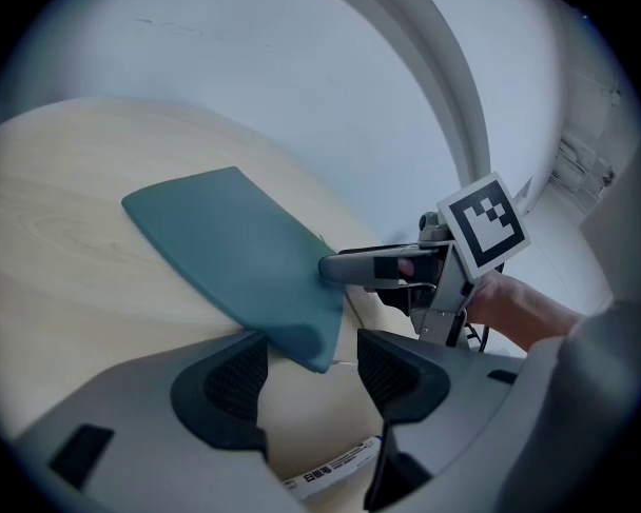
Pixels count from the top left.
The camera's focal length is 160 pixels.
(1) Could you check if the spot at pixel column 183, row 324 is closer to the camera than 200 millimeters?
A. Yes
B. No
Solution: A
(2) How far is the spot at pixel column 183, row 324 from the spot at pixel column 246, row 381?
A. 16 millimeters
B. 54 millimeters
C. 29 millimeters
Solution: B
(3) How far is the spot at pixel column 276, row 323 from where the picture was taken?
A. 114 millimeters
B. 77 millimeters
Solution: A
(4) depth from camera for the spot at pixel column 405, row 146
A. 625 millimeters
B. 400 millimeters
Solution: A
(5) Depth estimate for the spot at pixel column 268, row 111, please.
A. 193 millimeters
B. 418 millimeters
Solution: B
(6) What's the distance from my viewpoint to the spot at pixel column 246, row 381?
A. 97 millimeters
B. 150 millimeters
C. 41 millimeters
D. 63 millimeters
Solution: D
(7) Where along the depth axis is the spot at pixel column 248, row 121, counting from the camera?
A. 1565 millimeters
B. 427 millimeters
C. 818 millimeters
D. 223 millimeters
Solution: B
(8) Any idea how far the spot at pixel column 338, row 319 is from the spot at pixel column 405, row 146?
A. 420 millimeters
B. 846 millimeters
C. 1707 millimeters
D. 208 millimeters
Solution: B
